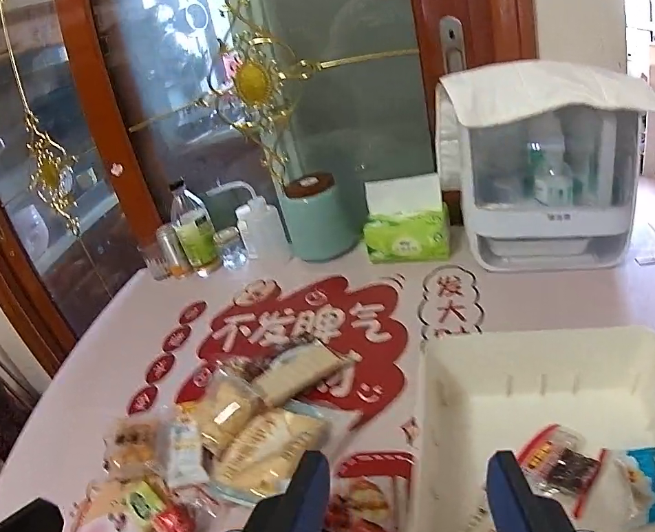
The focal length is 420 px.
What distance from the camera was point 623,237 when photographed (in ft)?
1.655

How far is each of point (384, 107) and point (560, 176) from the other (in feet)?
1.091

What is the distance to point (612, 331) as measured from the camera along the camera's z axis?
33.2 cm

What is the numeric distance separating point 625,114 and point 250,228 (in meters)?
0.629

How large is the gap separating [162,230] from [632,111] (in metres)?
0.828

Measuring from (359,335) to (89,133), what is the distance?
2.694 ft

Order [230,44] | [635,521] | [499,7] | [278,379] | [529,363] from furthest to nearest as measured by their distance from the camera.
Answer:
[230,44] → [499,7] → [278,379] → [529,363] → [635,521]

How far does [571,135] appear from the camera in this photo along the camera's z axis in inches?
18.48

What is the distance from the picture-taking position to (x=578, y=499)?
0.268m

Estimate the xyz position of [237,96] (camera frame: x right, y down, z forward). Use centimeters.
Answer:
(-17.7, -32.0, 73.2)

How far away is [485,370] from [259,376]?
285mm

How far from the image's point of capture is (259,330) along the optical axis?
0.628m

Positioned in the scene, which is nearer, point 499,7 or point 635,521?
point 635,521

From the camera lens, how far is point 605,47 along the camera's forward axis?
20.21 inches

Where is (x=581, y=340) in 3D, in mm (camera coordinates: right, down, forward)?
(241, 64, 346)

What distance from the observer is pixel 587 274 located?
543 millimetres

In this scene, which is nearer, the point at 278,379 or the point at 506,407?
the point at 506,407

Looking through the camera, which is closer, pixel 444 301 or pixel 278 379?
pixel 278 379

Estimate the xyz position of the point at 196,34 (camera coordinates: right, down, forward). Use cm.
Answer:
(-26.2, -44.4, 68.4)

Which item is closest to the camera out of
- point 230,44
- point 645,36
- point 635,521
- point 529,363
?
point 635,521

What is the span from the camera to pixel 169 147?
818 millimetres

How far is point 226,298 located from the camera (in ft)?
2.410

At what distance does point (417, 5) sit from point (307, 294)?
51.0 cm
